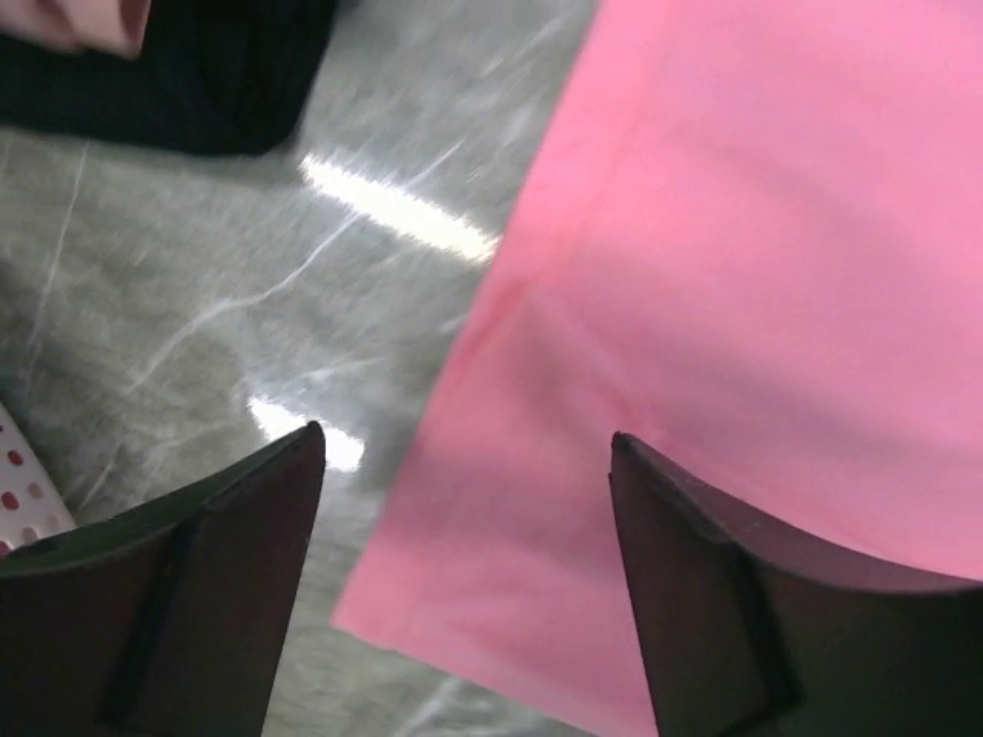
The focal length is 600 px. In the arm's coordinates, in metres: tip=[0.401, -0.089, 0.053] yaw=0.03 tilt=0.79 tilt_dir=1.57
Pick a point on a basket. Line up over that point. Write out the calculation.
Basket: at (23, 493)
Spot straight below the gripper: (468, 416)
Offset right in the picture ≈ -0.128 m
Offset up in the picture ≈ -0.020 m
Picture right, in the arm's axes = (cos(yaw), sin(yaw)) = (cos(0.03), sin(0.03)) = (1.000, 0.030)
Picture up, in the arm's axes = (-sin(yaw), cos(yaw)) = (-0.030, 1.000)
Move = offset right * picture right + offset up * picture up = -0.128 * (1.000, 0.030) + (-0.020) * (-0.030, 1.000) = (-0.127, -0.024) m
New position = tip + move = (0.401, -0.089) + (-0.127, -0.024) = (0.274, -0.113) m
Length of the move = sqrt((-0.127)^2 + (-0.024)^2) = 0.129 m
Already lined up (within 0.02 m)? 0.129 >= 0.02, so no
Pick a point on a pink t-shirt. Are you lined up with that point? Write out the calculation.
Pink t-shirt: at (738, 277)
Spot straight below the gripper: (468, 416)
Offset right in the picture ≈ 0.082 m
Offset up in the picture ≈ 0.045 m
Picture right, in the arm's axes = (cos(yaw), sin(yaw)) = (cos(0.03), sin(0.03)) = (1.000, 0.030)
Picture up, in the arm's axes = (-sin(yaw), cos(yaw)) = (-0.030, 1.000)
Move = offset right * picture right + offset up * picture up = 0.082 * (1.000, 0.030) + 0.045 * (-0.030, 1.000) = (0.081, 0.047) m
New position = tip + move = (0.401, -0.089) + (0.081, 0.047) = (0.482, -0.042) m
Length of the move = sqrt(0.081^2 + 0.047^2) = 0.094 m
Lined up (within 0.02 m)? 0.094 >= 0.02, so no
